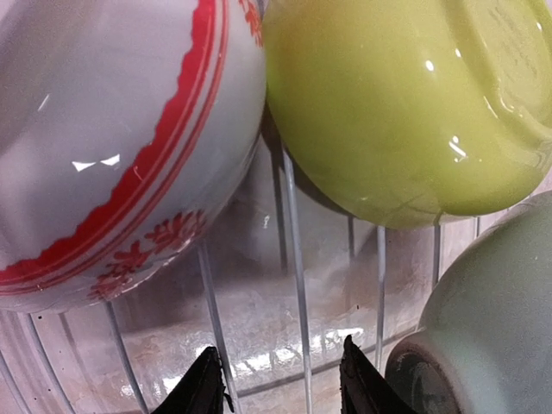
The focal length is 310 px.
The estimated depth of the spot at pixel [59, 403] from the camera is 9 centimetres.
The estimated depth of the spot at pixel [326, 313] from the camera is 13 centimetres.
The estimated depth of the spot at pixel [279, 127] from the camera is 8 centimetres.
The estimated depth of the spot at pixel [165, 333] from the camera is 10 centimetres.
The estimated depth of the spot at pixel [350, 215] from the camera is 12 centimetres.
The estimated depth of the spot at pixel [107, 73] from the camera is 3 centimetres.
